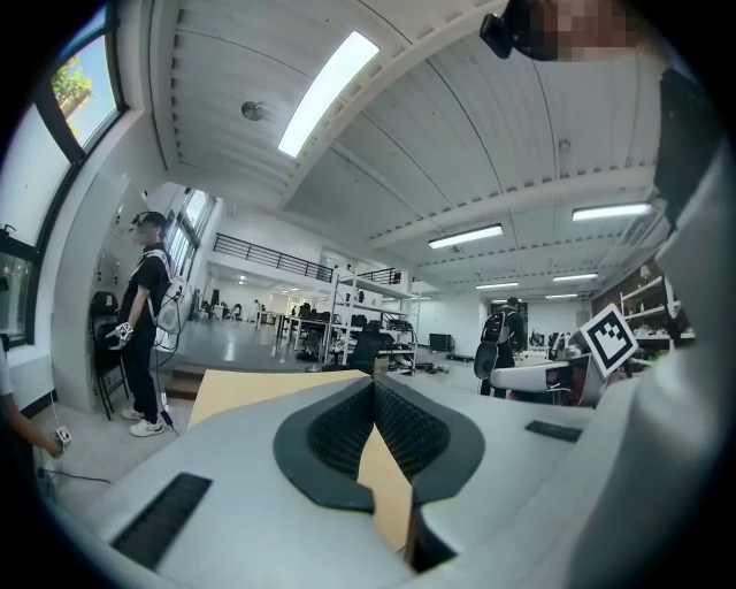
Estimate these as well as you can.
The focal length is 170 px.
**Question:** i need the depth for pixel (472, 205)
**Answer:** approx. 2.03 meters

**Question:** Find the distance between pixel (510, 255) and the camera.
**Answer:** approx. 3.21 meters

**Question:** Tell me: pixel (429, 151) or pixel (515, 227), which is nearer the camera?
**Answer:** pixel (429, 151)

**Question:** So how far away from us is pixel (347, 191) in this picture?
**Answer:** approx. 2.17 meters

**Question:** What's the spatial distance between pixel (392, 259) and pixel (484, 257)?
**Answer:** approx. 2.14 meters

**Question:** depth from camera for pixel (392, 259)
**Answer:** approx. 4.07 meters

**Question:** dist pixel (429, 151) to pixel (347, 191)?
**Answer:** approx. 1.18 meters

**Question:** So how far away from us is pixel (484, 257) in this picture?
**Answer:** approx. 3.48 meters

